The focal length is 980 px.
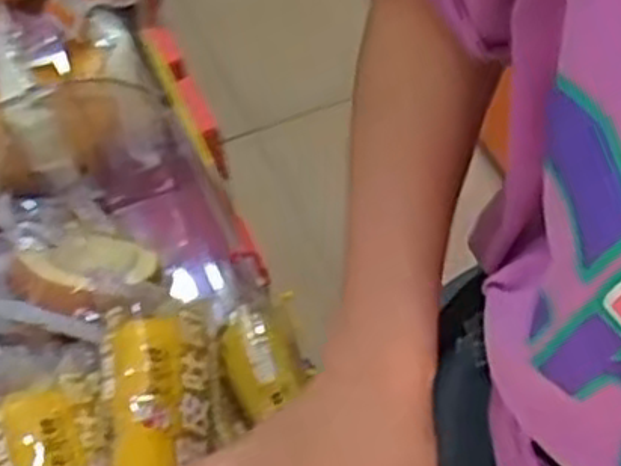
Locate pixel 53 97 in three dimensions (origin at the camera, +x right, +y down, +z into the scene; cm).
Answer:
(-17.9, -9.4, 68.5)

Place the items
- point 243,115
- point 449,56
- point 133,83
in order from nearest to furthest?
1. point 449,56
2. point 133,83
3. point 243,115

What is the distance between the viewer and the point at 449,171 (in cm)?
46.6

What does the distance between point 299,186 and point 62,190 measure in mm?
1022

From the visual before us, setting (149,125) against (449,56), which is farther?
(149,125)

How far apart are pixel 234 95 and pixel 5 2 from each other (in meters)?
1.043

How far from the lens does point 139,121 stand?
754 mm

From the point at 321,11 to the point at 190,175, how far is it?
122.6 centimetres

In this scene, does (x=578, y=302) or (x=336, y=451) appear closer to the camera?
(x=578, y=302)

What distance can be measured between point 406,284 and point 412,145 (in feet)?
0.220

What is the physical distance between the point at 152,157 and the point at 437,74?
37.3 cm

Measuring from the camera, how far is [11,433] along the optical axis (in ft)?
1.662

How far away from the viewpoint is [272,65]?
1.863 meters

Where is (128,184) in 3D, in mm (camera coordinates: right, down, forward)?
(-149, -39, 805)

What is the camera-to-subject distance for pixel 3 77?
75.7 centimetres

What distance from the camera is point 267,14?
1932 millimetres

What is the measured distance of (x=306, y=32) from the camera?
1.934m

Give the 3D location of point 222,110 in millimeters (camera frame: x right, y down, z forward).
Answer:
(-159, -220, 1782)

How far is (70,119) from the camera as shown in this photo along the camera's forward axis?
71.3cm

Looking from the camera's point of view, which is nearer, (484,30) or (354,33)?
(484,30)

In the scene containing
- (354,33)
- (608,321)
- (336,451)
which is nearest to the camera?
(608,321)

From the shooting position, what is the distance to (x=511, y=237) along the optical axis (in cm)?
46.0

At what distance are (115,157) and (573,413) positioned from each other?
1.689 feet
